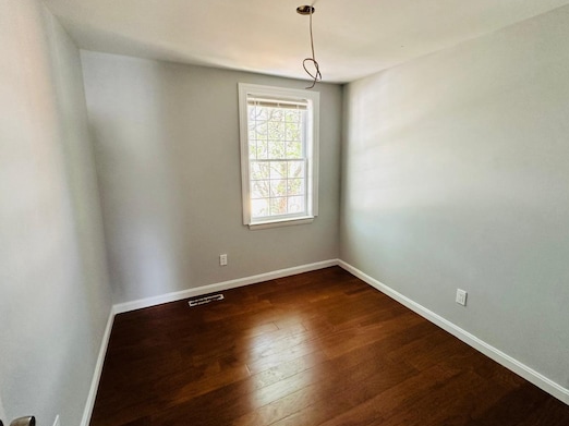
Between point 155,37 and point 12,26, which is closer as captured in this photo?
point 12,26

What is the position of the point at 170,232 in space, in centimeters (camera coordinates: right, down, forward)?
(-110, 19, 275)

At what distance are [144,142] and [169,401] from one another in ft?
6.61

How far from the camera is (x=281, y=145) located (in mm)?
3136

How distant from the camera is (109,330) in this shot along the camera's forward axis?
239 centimetres

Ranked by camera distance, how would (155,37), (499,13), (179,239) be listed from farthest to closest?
(179,239)
(155,37)
(499,13)

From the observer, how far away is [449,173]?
2142 millimetres

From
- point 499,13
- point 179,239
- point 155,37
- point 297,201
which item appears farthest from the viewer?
point 297,201

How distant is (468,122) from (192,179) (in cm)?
242

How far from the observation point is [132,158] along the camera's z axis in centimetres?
248

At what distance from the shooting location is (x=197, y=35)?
191cm

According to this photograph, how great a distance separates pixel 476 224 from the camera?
6.53ft

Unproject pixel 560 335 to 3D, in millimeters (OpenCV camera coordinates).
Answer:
(1681, 738, 1604)

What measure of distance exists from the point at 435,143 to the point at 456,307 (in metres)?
1.37

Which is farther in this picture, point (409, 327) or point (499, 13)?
point (409, 327)

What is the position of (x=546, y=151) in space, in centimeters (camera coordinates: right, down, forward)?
(158, -37, 156)

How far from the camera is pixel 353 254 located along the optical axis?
3.39 meters

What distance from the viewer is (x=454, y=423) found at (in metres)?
1.51

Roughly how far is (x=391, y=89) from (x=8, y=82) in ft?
8.72

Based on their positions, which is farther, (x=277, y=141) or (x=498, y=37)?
(x=277, y=141)

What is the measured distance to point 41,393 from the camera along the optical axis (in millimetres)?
1088

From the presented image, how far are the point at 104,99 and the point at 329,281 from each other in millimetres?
2824

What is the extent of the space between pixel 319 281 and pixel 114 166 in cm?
238
